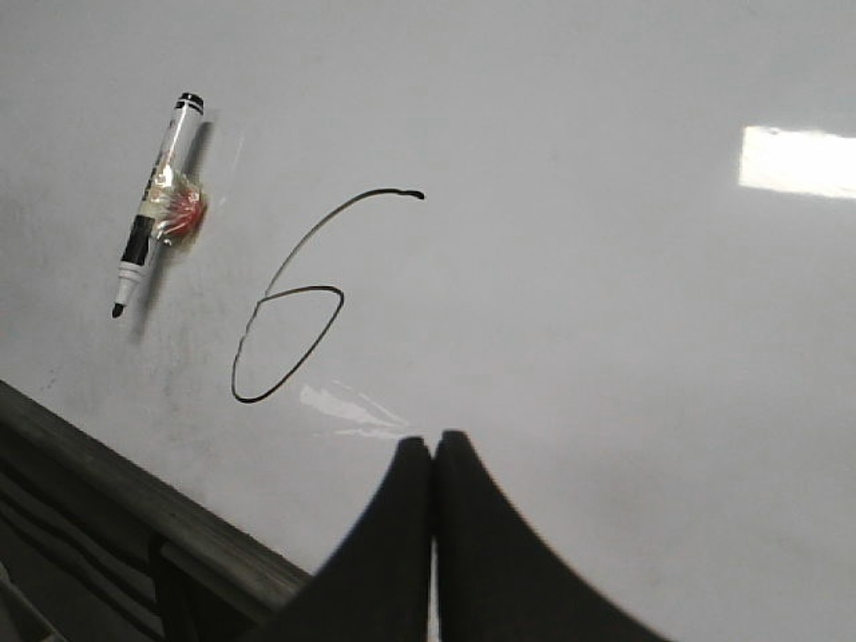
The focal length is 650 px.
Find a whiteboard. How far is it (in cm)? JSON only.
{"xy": [629, 317], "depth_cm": 25.0}
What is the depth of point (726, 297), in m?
0.235
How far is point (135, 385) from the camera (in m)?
0.377
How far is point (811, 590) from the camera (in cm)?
19.8
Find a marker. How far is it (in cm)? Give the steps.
Pixel: (185, 121)
Endpoints: (117, 315), (194, 94)
Span in the image = sqrt((194 - 117)**2 + (315 - 94)**2) = 234 px
Physical span ~ 13.9 cm
Depth = focal length * physical span / span in the image = 650 * 13.9 / 234 = 38.6 cm
